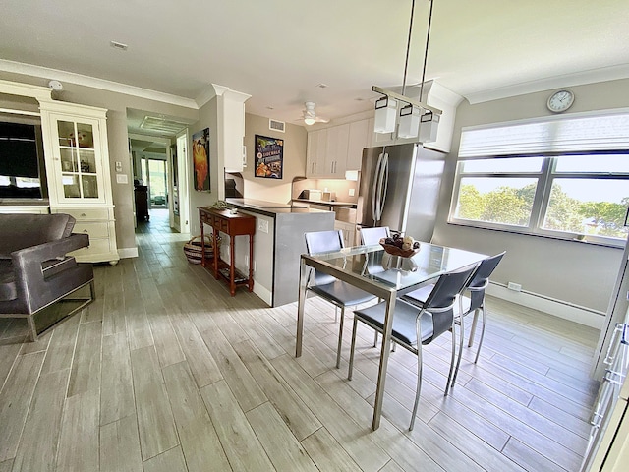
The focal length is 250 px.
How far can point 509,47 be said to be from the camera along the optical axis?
7.13ft

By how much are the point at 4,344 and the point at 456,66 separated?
4.56m

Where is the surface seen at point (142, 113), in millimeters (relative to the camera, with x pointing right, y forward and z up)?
(-2735, 4023, 1951)

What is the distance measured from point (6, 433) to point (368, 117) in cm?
487

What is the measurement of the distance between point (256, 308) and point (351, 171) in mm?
3059

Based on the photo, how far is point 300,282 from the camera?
1.80 meters

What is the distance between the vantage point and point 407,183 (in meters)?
3.24

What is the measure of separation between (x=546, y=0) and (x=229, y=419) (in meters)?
3.21

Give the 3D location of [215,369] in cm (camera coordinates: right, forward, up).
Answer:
(-68, 175, -92)

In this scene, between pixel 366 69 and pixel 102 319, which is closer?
pixel 102 319

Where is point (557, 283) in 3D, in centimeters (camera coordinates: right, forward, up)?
(275, 285, -54)

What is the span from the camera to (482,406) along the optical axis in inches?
62.0

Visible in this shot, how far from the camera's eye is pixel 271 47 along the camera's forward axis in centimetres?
243

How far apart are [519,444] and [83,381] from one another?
256 cm

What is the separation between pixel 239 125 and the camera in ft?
12.4

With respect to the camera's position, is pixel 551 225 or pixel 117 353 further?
pixel 551 225

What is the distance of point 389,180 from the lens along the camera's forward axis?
3.42 metres

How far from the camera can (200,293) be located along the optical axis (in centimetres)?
290

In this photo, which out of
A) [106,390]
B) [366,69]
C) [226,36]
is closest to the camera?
[106,390]

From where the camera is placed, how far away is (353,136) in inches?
178

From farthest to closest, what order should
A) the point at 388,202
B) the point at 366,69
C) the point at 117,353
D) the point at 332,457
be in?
1. the point at 388,202
2. the point at 366,69
3. the point at 117,353
4. the point at 332,457

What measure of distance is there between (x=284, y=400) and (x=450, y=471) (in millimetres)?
894

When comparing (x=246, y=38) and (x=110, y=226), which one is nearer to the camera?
(x=246, y=38)
